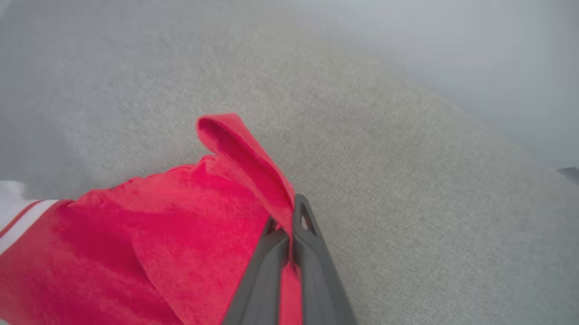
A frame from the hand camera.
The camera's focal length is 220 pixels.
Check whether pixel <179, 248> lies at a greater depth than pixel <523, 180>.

no

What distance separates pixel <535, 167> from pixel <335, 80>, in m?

0.241

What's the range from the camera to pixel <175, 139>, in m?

0.241

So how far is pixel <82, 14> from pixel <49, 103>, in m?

0.132

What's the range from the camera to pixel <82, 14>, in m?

0.287

